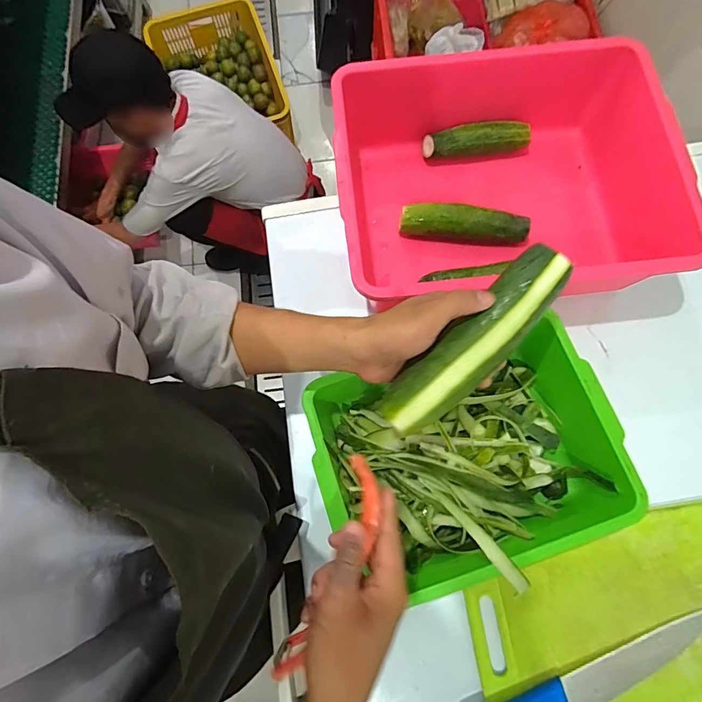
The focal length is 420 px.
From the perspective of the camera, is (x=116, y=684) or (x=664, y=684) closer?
(x=116, y=684)

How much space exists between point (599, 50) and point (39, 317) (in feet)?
2.17

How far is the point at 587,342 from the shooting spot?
0.56 m

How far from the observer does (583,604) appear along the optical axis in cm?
47.3

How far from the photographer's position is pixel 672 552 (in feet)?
1.59

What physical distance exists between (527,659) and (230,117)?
132.1 centimetres

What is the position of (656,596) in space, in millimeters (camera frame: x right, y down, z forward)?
(343, 276, 476)

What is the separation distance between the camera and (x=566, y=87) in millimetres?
562

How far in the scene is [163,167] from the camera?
1.09 metres

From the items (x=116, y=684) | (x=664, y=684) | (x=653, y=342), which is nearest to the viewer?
(x=116, y=684)

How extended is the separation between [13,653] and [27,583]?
0.074 feet

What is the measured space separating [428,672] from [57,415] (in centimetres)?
48.2

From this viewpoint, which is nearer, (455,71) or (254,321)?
(254,321)

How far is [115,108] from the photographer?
1071 mm

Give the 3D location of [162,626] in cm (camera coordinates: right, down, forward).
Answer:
(-9.9, 14.5, 22.5)

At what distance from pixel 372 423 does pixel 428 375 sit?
167 millimetres

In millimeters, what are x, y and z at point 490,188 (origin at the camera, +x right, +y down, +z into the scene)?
(203, -236, 614)

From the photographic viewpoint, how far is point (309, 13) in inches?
79.66

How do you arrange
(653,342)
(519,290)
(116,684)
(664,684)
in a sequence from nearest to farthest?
(116,684)
(519,290)
(664,684)
(653,342)

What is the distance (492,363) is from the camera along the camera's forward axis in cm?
35.5

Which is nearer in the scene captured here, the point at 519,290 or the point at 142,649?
the point at 142,649

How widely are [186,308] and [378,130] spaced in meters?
0.41

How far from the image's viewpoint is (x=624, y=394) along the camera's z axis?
1.742ft
